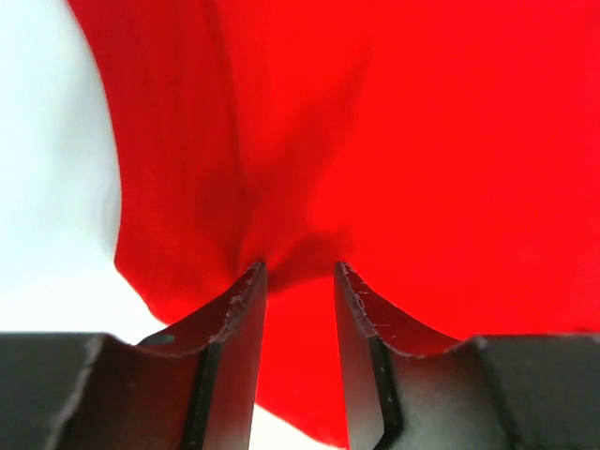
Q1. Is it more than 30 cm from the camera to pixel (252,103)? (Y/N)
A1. N

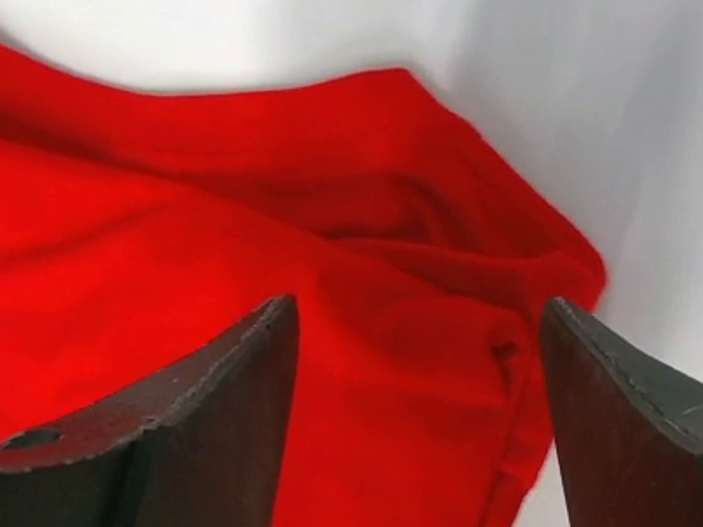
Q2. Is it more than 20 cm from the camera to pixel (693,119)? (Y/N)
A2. N

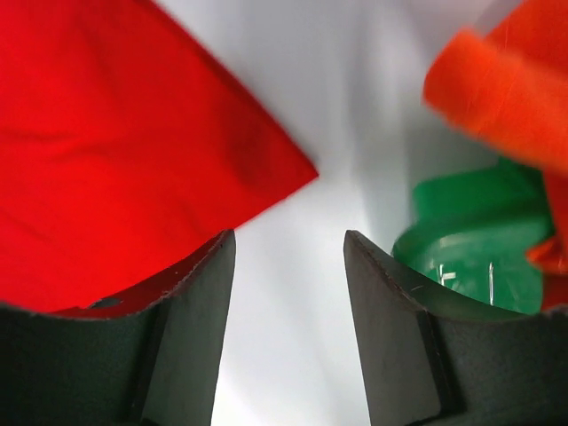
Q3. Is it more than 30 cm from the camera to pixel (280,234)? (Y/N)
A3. N

